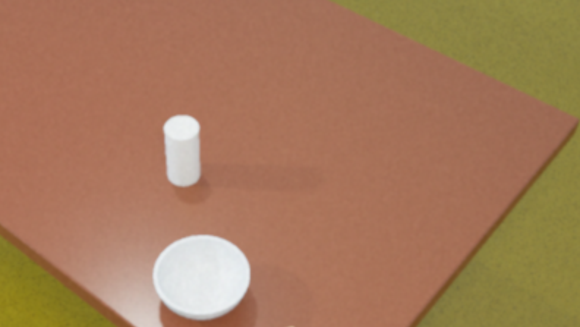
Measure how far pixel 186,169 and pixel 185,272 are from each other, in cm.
14
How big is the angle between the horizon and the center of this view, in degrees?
47
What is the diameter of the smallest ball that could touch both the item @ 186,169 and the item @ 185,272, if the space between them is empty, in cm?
11
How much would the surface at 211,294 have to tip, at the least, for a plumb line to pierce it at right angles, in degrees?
0
